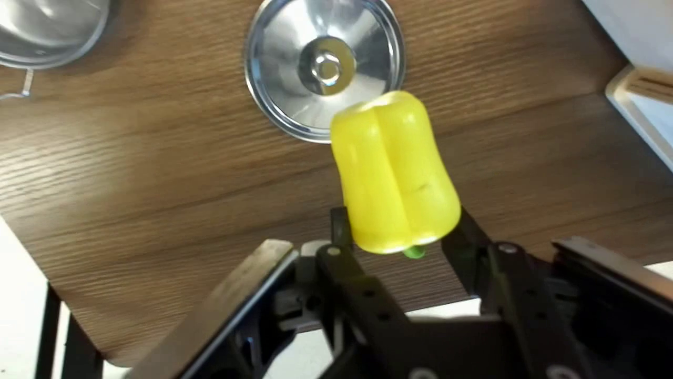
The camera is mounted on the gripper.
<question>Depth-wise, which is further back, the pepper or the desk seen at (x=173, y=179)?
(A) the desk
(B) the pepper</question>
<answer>(A)</answer>
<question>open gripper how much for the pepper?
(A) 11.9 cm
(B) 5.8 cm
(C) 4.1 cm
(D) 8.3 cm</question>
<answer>(C)</answer>
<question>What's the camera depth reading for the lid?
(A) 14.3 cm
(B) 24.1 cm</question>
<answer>(B)</answer>
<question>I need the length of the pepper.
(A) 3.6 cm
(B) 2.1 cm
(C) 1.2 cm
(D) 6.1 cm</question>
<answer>(D)</answer>
